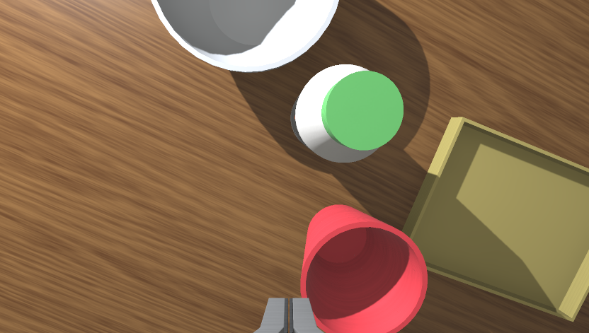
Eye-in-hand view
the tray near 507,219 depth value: 10 inches.
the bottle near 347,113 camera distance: 5 inches.
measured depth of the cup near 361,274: 9 inches.
